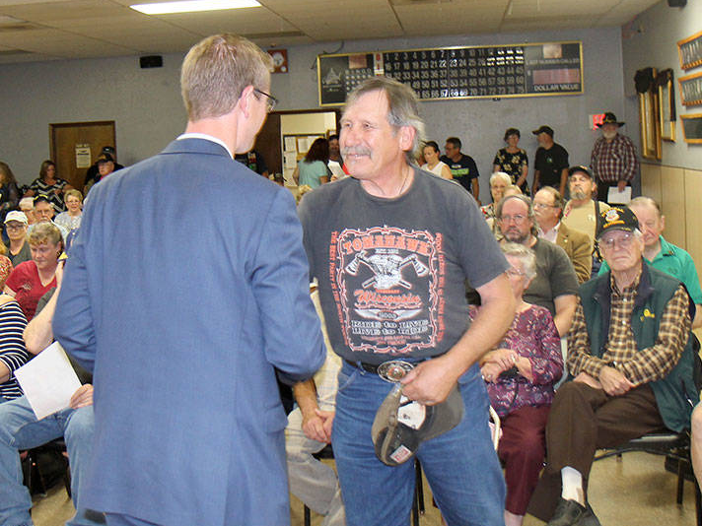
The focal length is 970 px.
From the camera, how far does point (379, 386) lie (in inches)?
87.6

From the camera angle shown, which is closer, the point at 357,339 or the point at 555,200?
the point at 357,339

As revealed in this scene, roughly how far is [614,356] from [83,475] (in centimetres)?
227

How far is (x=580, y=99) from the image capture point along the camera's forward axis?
496 inches

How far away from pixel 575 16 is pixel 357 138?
31.5 feet

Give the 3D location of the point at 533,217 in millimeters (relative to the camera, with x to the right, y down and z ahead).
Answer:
(812, -204, 4367)

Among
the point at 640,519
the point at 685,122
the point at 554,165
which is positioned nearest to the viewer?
the point at 640,519

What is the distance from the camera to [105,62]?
44.3 feet

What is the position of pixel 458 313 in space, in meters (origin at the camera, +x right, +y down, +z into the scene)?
(0.25, 0.12, 2.24)

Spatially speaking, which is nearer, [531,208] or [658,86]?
[531,208]

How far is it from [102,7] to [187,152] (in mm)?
7718

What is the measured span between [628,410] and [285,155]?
10.4m

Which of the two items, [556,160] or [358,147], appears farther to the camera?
[556,160]

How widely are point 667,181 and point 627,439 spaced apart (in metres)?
7.13

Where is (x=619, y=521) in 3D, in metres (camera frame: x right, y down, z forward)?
(0.98, 0.94, 3.58)

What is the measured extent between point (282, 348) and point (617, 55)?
1173 centimetres

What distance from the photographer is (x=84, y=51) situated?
498 inches

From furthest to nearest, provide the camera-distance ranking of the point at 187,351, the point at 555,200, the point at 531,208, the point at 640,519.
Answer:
the point at 555,200 > the point at 531,208 > the point at 640,519 > the point at 187,351

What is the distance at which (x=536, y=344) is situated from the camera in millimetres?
3387

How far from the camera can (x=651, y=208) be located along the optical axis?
4.52 meters

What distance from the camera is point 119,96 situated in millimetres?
13561

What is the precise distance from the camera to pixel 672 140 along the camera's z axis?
31.9 ft

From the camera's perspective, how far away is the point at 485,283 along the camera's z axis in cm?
221
